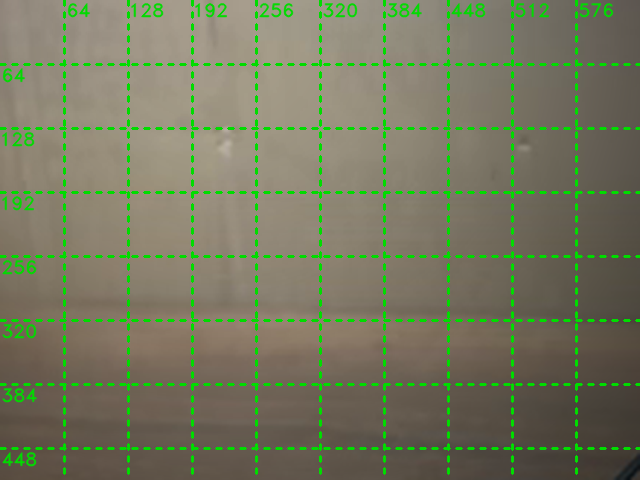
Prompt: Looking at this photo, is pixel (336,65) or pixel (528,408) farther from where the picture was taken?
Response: It would be pixel (336,65).

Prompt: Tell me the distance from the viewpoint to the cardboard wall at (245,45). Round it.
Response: 24 inches.

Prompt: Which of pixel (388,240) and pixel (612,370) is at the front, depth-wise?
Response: Pixel (612,370) is closer.

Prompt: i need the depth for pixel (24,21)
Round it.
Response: 25 inches from the camera.

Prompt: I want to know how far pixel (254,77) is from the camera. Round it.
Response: The camera is 24 inches from pixel (254,77).

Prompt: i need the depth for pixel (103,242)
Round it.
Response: Roughly 26 inches from the viewpoint.

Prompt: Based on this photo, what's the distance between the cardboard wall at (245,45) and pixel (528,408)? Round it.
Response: It's about 11 inches.

